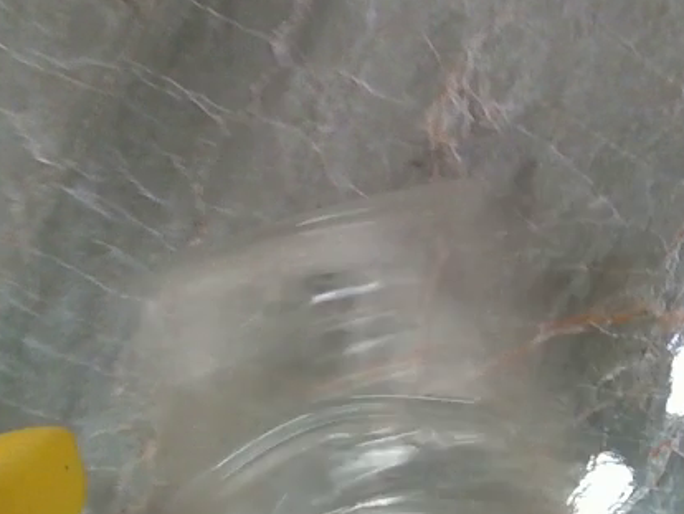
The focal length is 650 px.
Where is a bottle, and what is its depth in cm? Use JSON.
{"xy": [356, 468], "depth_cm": 14.9}
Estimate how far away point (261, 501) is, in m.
0.152
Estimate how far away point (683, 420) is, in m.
0.140
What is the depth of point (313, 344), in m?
0.147
